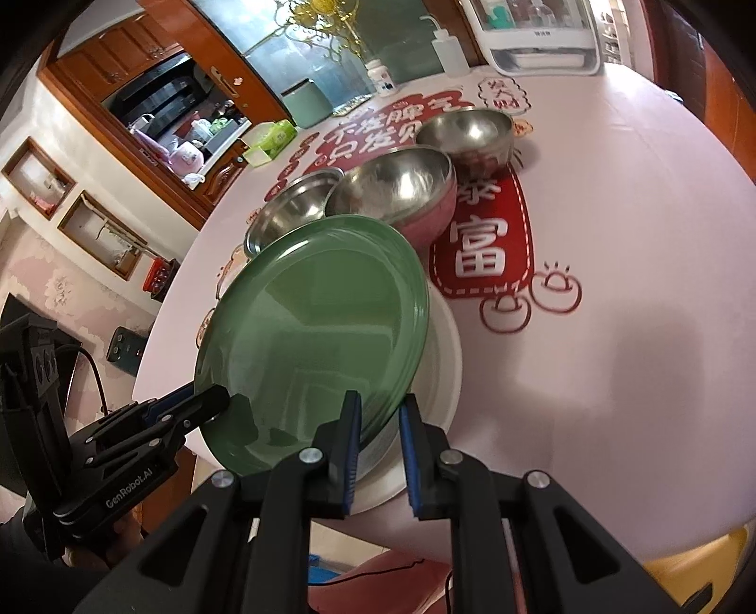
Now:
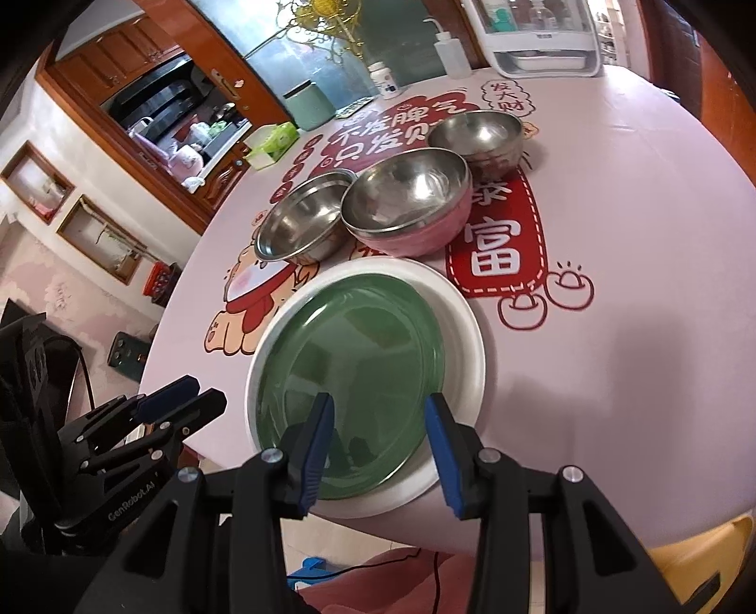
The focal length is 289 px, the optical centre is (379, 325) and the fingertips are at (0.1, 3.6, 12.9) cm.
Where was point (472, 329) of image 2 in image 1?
[450, 332]
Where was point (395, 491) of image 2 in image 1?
[371, 490]
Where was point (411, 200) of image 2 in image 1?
[395, 199]
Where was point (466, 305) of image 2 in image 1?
[446, 307]
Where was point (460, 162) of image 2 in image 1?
[445, 160]
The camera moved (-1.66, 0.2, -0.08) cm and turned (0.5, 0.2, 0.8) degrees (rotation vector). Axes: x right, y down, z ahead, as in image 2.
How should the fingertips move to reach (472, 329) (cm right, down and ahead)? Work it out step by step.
Same point in image 1: (450, 332)
Lens distortion: too large to triangulate
Depth ≈ 19.6 cm
Right of the camera ≈ 6.6 cm
Down from the camera ≈ 0.3 cm
Offset = (right, down, depth) - fingertips = (6.6, 0.3, 19.6) - (0.1, 3.6, 12.9) = (6.5, -3.3, 6.7) cm
If I closed now, would that point be between the fingertips? no
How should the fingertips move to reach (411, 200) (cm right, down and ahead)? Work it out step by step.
Same point in image 1: (395, 199)
Lens distortion: small
Corrected for the turn = (395, 199) rotated by (-0.5, -0.2, -0.8) degrees = (392, 202)
Disparity in x = 392 - 411 = -19 px
Pixels from centre = 392 - 379 = 13 px
Depth = (focal length × move right - pixels from centre × move ahead) / disparity = (289 × (-1.66) - 13 × (-0.08)) / (-19) = (-479.74 - (-1.04)) / (-19) = -478.7 / (-19) = 25.2 cm
Right of the camera ≈ 3.0 cm
Down from the camera ≈ -11.7 cm
Offset = (right, down, depth) - fingertips = (3.0, -11.7, 25.2) - (0.1, 3.6, 12.9) = (2.9, -15.3, 12.3) cm
If I closed now, would that point be between the fingertips? no
